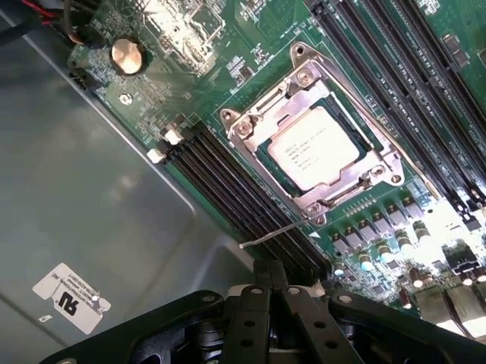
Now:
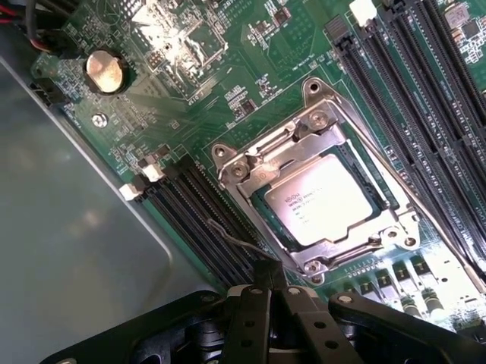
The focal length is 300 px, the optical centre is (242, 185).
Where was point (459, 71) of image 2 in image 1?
[420, 22]
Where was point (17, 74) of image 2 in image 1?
[57, 67]
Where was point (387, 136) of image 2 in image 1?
[366, 86]
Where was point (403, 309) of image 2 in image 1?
[397, 242]
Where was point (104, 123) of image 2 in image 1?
[129, 101]
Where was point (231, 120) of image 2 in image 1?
[234, 87]
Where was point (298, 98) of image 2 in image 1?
[287, 61]
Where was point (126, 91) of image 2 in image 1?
[145, 71]
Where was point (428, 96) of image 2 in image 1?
[396, 47]
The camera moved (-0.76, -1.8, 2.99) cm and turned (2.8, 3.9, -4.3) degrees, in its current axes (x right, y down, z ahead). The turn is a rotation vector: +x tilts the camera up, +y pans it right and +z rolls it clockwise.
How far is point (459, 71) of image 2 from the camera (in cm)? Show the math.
In image 1: (420, 22)
Lens distortion: small
With the camera's turn undone = (420, 22) rotated by (-2.8, -3.9, 4.3) degrees = (400, 58)
Parallax in x = 400 - 459 = -59 px
Pixels from centre = 400 - 242 = 158 px
Depth = (focal length × move right - pixels from centre × move ahead) / parallax = (300 × (-0.76) - 158 × 2.99) / (-59) = (-228 - 472.42) / (-59) = -700.42 / (-59) = 11.9 cm
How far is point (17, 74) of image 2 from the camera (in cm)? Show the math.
In image 1: (57, 67)
Lens distortion: small
With the camera's turn undone = (57, 67) rotated by (-2.8, -3.9, 4.3) degrees = (41, 64)
Parallax in x = 41 - 17 = 24 px
Pixels from centre = 41 - 242 = -201 px
Depth = (focal length × move right - pixels from centre × move ahead) / parallax = (300 × (-0.76) - (-201) × 2.99) / 24 = (-228 - (-600.99)) / 24 = 372.99 / 24 = 15.5 cm
